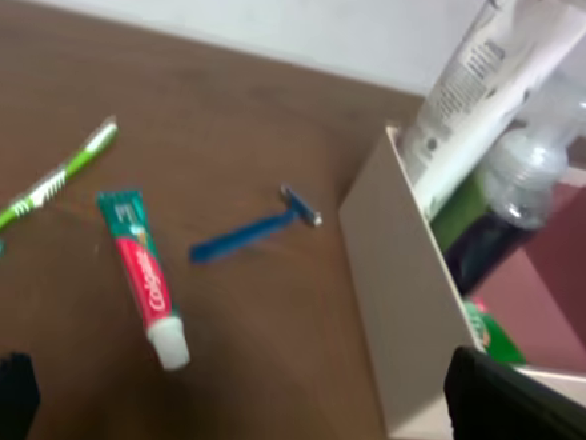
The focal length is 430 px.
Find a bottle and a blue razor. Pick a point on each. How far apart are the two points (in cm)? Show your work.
Bottle: pixel (496, 212), depth ≈ 27.4 cm
Blue razor: pixel (220, 246), depth ≈ 31.6 cm
Difference across the image ≈ 17.8 cm
Depth difference = 31.6 - 27.4 = 4.2 cm
Total distance = √(difference across the image² + depth difference²) = √(17.8² + 4.2²) = 18.3 cm
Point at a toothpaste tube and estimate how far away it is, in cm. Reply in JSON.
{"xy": [123, 206], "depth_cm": 31.4}
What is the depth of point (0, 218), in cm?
29.0
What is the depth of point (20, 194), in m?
0.315
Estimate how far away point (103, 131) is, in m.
0.374
